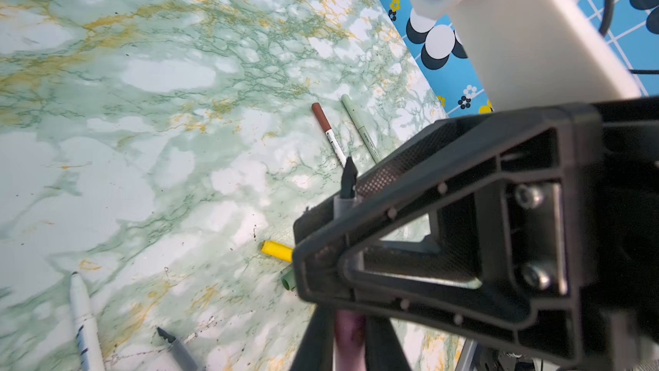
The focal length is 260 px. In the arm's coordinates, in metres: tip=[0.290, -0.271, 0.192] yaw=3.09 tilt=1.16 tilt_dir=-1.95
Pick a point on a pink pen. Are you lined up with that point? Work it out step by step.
Pink pen: pixel (349, 355)
Where the gripper would land, going straight down: (345, 302)
Gap right in the picture ≈ -0.002 m
Gap up in the picture ≈ -0.014 m
Picture right, in the arm's axes = (cos(yaw), sin(yaw)) = (cos(3.09), sin(3.09)) = (-0.999, 0.052)
Picture up, in the arm's axes = (-sin(yaw), cos(yaw)) = (-0.052, -0.999)
Move = gap right × picture right + gap up × picture up = -0.002 × (-0.999, 0.052) + (-0.014) × (-0.052, -0.999) = (0.003, 0.014) m
Goal = tip + move = (0.290, -0.271) + (0.003, 0.014) = (0.293, -0.257) m
Length of the move = √(0.003² + 0.014²) = 0.014 m
Lined up (within 0.02 m)? 0.014 < 0.02, so yes
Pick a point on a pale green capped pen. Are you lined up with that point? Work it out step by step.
Pale green capped pen: pixel (358, 127)
Where the gripper would land, going straight down: (345, 302)
Gap right in the picture ≈ 0.143 m
Gap up in the picture ≈ 0.249 m
Picture right, in the arm's axes = (cos(yaw), sin(yaw)) = (cos(3.09), sin(3.09)) = (-0.999, 0.052)
Picture up, in the arm's axes = (-sin(yaw), cos(yaw)) = (-0.052, -0.999)
Move = gap right × picture right + gap up × picture up = 0.143 × (-0.999, 0.052) + 0.249 × (-0.052, -0.999) = (-0.156, -0.241) m
Goal = tip + move = (0.290, -0.271) + (-0.156, -0.241) = (0.134, -0.512) m
Length of the move = √((-0.156)² + (-0.241)²) = 0.287 m
Lined up (within 0.02 m)? 0.287 ≥ 0.02, so no
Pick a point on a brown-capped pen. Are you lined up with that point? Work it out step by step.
Brown-capped pen: pixel (328, 134)
Where the gripper would land, going straight down: (345, 302)
Gap right in the picture ≈ 0.090 m (measured in the arm's xy plane; from this camera angle, the point appears left of the landing spot)
Gap up in the picture ≈ 0.212 m
Picture right, in the arm's axes = (cos(yaw), sin(yaw)) = (cos(3.09), sin(3.09)) = (-0.999, 0.052)
Picture up, in the arm's axes = (-sin(yaw), cos(yaw)) = (-0.052, -0.999)
Move = gap right × picture right + gap up × picture up = 0.090 × (-0.999, 0.052) + 0.212 × (-0.052, -0.999) = (-0.101, -0.207) m
Goal = tip + move = (0.290, -0.271) + (-0.101, -0.207) = (0.189, -0.478) m
Length of the move = √((-0.101)² + (-0.207)²) = 0.230 m
Lined up (within 0.02 m)? 0.230 ≥ 0.02, so no
